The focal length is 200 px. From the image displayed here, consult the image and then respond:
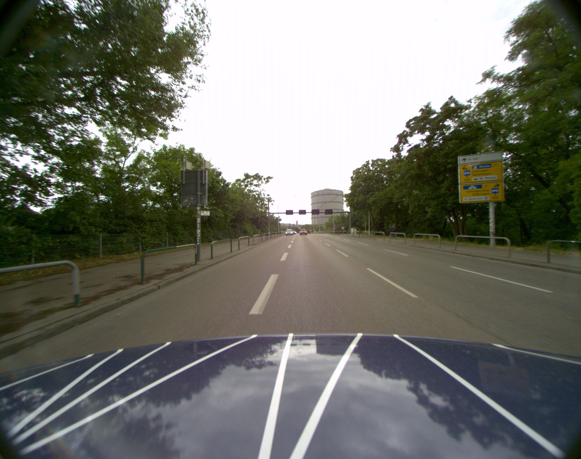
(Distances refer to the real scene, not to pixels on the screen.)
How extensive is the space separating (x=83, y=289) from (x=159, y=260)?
502 cm

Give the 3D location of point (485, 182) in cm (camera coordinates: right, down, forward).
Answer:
(1258, -319, 1326)

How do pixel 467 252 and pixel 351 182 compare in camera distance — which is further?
pixel 351 182

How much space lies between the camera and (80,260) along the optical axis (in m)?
9.05

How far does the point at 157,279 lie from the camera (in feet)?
22.4

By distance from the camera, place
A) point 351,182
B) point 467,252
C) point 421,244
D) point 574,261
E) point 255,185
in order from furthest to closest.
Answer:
1. point 255,185
2. point 351,182
3. point 421,244
4. point 467,252
5. point 574,261

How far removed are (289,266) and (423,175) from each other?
615 inches

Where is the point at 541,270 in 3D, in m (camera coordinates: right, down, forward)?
(9.05, 1.41, 7.40)

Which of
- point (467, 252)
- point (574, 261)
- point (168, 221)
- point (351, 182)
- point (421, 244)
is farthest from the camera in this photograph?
point (351, 182)

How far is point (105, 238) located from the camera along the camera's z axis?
34.2 feet

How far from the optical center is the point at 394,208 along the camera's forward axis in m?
30.8

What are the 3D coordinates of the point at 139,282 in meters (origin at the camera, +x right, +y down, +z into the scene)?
(-4.71, 1.58, 6.32)

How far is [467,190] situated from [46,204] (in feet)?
75.8

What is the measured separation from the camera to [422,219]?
25077 mm

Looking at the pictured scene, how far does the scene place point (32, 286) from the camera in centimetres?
591

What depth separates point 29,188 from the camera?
769 centimetres

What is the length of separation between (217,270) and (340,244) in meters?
13.1

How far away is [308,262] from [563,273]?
28.7 feet

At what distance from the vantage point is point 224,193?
21128 millimetres

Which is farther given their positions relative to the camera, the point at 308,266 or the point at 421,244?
the point at 421,244

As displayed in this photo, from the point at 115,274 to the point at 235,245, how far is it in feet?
38.4

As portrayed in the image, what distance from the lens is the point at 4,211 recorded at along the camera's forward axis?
851cm

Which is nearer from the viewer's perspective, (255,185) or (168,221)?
(168,221)
